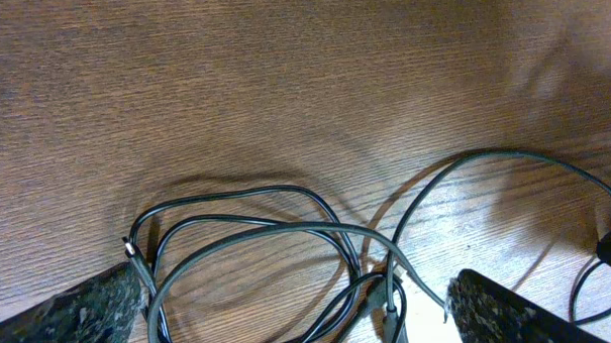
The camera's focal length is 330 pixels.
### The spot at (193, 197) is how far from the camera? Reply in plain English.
The spot at (193, 197) appears at a camera distance of 16.6 cm.

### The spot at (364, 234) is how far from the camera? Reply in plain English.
The spot at (364, 234) appears at a camera distance of 19.7 cm.

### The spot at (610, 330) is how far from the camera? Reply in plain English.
The spot at (610, 330) appears at a camera distance of 30.7 cm.

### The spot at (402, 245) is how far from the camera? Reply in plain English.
The spot at (402, 245) appears at a camera distance of 21.3 cm.

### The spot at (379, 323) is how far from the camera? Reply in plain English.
The spot at (379, 323) appears at a camera distance of 22.0 cm.

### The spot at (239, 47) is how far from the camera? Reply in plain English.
The spot at (239, 47) appears at a camera distance of 16.0 cm.

